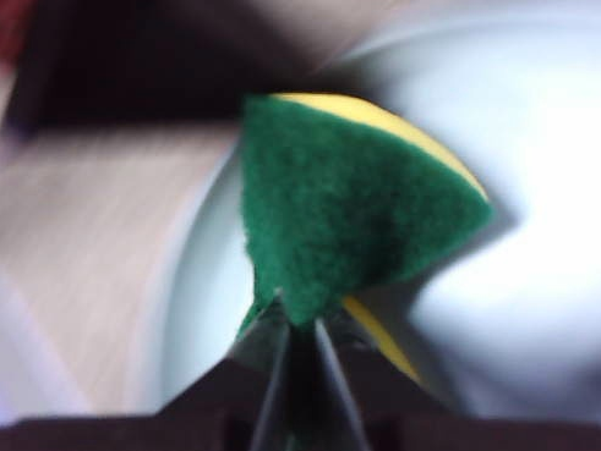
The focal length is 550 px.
1. depth check: the spot at pixel <272, 292> beyond the spot at pixel <315, 133>?
No.
2. depth check: the sponge near <349, 205> beyond the spot at pixel <408, 174>?
No.
3. depth check: the spot at pixel <288, 219> beyond the spot at pixel <327, 447>?
Yes.
4. depth check: the spot at pixel <338, 280> beyond the spot at pixel <371, 390>?
Yes.
5. how far is the spot at pixel <338, 280> from the sponge near <349, 205> in real life
Answer in a sentence.
The distance is about 2.3 cm.
